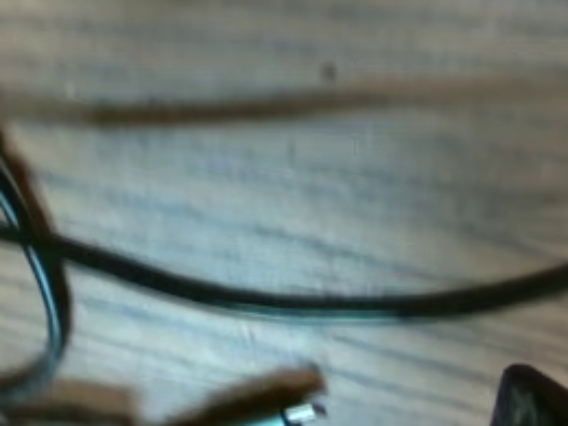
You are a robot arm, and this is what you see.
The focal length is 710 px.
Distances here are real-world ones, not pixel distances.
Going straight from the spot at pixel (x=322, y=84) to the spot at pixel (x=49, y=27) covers 5 centimetres.
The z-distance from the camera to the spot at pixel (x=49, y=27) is 13 centimetres.
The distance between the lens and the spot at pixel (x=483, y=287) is 15 centimetres.
